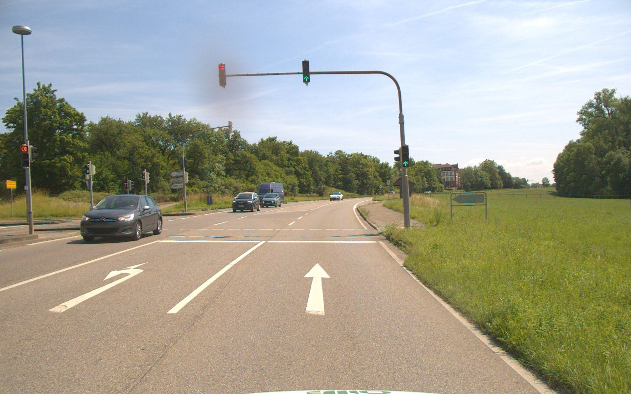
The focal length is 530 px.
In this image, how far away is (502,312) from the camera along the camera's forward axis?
5927 millimetres

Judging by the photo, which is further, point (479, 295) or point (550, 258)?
point (550, 258)

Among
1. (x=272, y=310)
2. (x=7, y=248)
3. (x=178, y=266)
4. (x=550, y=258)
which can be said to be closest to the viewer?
(x=272, y=310)

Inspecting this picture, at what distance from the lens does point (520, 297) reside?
21.5 feet

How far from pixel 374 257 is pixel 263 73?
11167 millimetres

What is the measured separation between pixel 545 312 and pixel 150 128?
77.1 metres

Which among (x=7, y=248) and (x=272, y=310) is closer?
(x=272, y=310)

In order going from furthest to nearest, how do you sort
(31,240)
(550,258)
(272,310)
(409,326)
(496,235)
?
(31,240), (496,235), (550,258), (272,310), (409,326)

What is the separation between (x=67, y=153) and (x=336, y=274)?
58620mm

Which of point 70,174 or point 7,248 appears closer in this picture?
point 7,248

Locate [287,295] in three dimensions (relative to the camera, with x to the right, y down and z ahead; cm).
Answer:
(-51, 147, 810)

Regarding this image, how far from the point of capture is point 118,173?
64.4m

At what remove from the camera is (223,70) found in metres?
21.1

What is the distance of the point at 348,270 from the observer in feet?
35.0

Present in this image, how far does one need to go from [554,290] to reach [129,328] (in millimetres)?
5256

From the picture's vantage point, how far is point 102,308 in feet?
23.2

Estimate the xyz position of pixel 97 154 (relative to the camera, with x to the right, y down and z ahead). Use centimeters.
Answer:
(-2778, -468, 6593)

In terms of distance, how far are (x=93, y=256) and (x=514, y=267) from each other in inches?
381

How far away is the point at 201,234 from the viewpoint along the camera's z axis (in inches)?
763

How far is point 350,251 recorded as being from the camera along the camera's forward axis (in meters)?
13.9

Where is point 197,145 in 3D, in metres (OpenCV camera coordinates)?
(-17.47, -6.46, 75.01)

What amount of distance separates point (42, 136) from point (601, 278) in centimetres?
6210

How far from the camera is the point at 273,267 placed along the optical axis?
1088 centimetres
